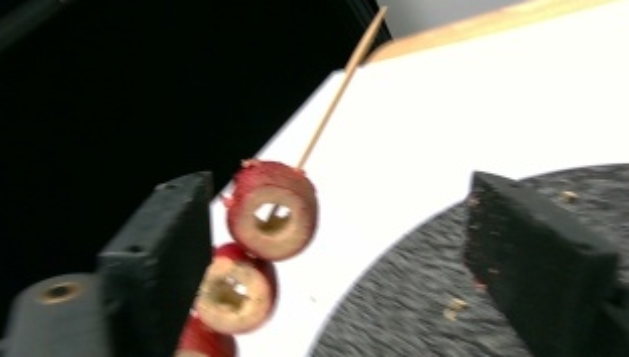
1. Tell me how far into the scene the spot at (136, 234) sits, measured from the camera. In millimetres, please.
Roughly 74 millimetres.
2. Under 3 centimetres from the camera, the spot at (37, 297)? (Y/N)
N
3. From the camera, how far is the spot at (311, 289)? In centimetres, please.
The spot at (311, 289) sits about 28.7 centimetres away.
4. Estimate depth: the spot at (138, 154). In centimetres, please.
I'd say 120.6 centimetres.
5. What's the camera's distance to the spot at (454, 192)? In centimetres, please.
Estimated at 27.5 centimetres.
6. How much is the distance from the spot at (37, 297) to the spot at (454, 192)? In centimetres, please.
It's about 24.7 centimetres.
